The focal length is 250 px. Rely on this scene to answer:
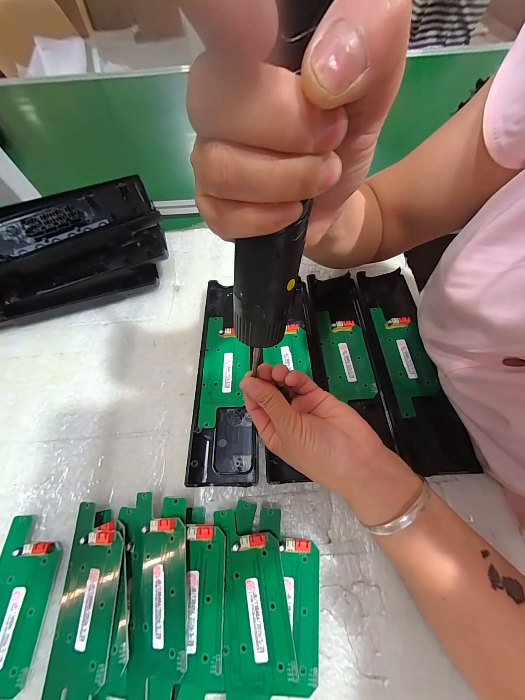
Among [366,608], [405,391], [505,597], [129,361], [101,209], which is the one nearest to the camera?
[505,597]

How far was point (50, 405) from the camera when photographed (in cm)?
29.1

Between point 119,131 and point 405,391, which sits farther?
point 119,131

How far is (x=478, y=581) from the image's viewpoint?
0.151 m

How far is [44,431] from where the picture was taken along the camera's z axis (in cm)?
28.0

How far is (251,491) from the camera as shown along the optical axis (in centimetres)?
24.5

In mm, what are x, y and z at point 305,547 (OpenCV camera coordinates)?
(37, 168, 211)

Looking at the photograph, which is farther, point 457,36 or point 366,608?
point 457,36

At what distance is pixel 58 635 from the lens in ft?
0.650

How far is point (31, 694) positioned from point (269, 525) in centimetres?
21.4

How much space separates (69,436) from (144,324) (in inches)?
6.07

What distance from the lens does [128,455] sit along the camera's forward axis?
0.870 ft

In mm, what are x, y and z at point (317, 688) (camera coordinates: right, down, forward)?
(41, 252, 185)

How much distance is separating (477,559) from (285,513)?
0.460 ft

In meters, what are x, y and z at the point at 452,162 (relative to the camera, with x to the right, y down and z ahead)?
(0.147, -0.145, 0.192)

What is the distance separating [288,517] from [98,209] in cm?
46.5

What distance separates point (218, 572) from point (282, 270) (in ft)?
0.774

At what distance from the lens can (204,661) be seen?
18.1 centimetres

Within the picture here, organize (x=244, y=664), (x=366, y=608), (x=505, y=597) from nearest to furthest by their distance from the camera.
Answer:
(x=505, y=597), (x=244, y=664), (x=366, y=608)

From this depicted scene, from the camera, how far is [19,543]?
0.229 meters

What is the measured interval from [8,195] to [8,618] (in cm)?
48.8

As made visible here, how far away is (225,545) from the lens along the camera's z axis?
0.206m

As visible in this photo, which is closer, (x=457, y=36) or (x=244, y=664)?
(x=244, y=664)
